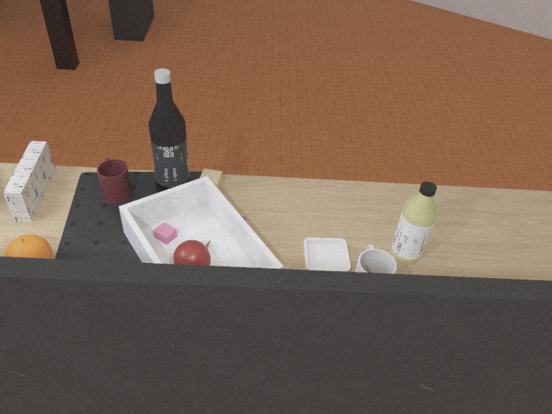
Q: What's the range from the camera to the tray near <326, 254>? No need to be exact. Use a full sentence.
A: The estimated depth of the tray near <326, 254> from the camera is 42 inches.
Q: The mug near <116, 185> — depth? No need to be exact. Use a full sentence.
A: From the viewpoint of this photo, the mug near <116, 185> is 43 inches away.
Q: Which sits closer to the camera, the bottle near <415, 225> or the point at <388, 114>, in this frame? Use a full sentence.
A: Between the bottle near <415, 225> and the point at <388, 114>, the lens is nearest to the bottle near <415, 225>.
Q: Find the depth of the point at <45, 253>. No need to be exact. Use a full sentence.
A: The point at <45, 253> lies at roughly 37 inches from the camera.
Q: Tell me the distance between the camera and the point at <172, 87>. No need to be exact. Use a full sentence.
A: From the look of it, the point at <172, 87> is 110 inches from the camera.
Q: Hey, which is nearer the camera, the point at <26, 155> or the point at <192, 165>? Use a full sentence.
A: Measured from the camera, the closer of the point at <26, 155> and the point at <192, 165> is the point at <26, 155>.
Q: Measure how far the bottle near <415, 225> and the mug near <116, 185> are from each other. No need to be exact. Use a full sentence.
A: The distance from the bottle near <415, 225> to the mug near <116, 185> is 25 inches.
